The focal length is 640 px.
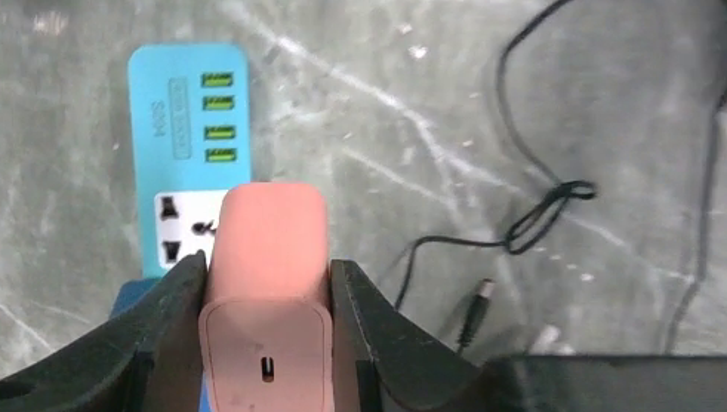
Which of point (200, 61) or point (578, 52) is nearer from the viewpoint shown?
point (200, 61)

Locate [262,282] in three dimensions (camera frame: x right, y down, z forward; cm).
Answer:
(-2.1, 1.5, 12.9)

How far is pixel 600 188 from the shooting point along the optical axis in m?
0.331

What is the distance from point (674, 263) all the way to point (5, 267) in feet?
1.098

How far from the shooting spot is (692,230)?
0.345 meters

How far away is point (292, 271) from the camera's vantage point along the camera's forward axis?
13.2 centimetres

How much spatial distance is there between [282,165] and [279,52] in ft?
0.171

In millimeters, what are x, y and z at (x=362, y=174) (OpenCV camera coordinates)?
(-2, -15, 310)

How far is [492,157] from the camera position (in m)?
0.318

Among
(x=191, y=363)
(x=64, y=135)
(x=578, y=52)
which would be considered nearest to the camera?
(x=191, y=363)

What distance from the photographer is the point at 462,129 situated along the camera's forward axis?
31.2 cm

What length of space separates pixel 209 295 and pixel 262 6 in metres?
0.189

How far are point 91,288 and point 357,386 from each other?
24.8 cm

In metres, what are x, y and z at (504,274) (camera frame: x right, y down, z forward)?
(0.070, 0.034, 0.334)

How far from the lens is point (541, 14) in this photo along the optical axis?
30.5 cm

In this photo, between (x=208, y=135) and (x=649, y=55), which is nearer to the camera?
(x=208, y=135)

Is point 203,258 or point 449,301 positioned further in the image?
point 449,301

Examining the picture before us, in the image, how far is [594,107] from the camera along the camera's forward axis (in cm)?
32.0

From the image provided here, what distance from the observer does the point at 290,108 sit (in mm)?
297

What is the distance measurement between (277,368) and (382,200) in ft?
0.603

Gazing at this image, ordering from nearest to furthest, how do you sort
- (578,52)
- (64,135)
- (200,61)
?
(200,61)
(64,135)
(578,52)

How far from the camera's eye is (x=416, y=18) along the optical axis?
0.297 meters

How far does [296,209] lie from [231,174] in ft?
0.419
